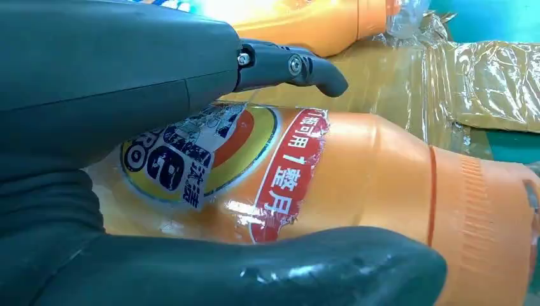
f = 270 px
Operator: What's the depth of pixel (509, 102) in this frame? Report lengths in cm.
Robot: Approximately 19.2 cm.
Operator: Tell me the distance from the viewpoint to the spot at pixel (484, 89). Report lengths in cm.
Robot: Approximately 20.5 cm.
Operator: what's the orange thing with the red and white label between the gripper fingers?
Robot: It's an orange plastic bottle lying on its side.
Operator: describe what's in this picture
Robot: A black gripper has its fingers on either side of an orange plastic bottle with Chinese text on its label, with another orange item and some brown, clear-wrapped packaging behind it on a teal surface.
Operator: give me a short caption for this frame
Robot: Black gripper around an orange bottle
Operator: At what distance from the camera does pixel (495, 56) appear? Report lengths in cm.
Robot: Approximately 23.2 cm.
